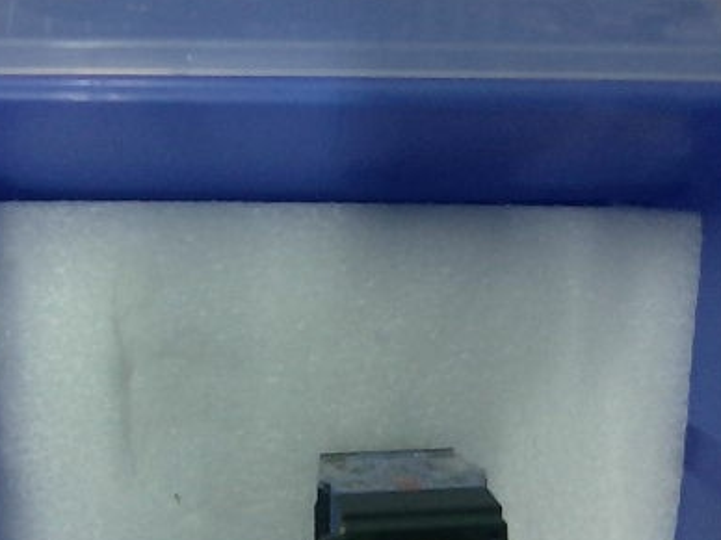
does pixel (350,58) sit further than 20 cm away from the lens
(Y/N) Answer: N
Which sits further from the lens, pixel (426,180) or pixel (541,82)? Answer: Pixel (426,180) lies farther out.
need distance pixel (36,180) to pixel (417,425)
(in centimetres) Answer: Straight line: 10 cm.
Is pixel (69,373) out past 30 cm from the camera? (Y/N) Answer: N
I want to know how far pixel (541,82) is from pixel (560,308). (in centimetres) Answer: About 6 cm apart.
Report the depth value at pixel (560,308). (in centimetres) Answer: Looks like 21 cm.
